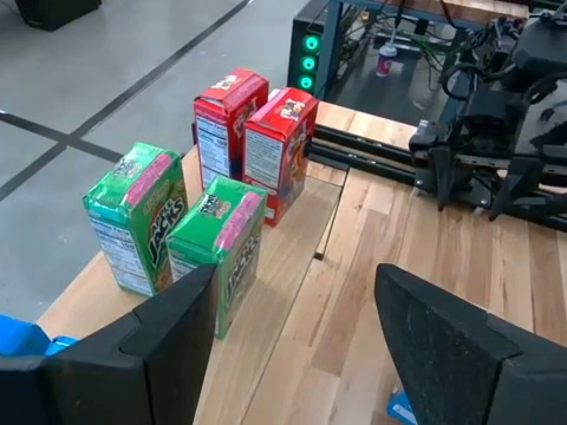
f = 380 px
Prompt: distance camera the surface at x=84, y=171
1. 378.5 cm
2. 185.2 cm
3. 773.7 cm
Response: 2

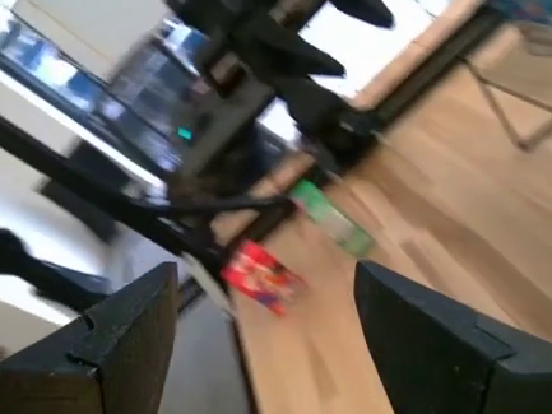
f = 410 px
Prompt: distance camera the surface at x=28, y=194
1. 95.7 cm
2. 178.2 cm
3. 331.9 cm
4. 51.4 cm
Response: 3

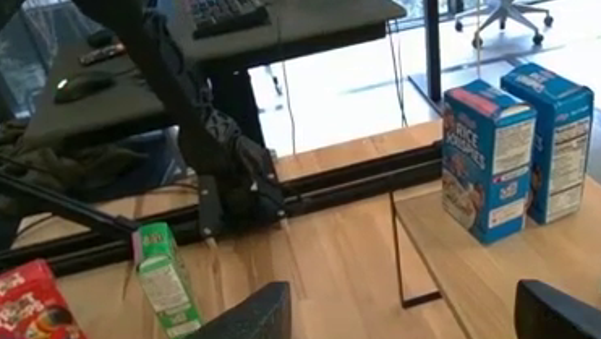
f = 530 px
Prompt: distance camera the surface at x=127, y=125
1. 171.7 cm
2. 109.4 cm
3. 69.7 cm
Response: 2

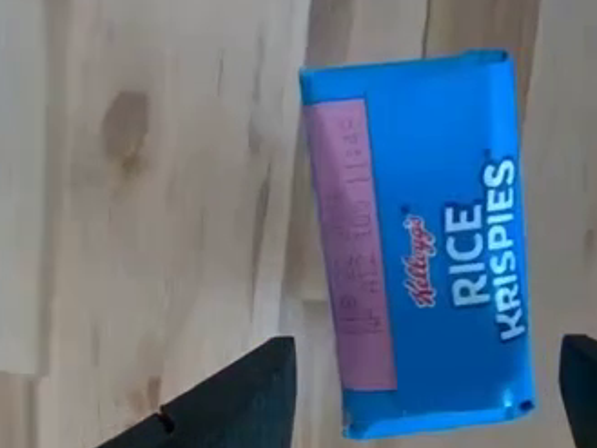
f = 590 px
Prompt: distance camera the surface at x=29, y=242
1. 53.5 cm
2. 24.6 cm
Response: 2

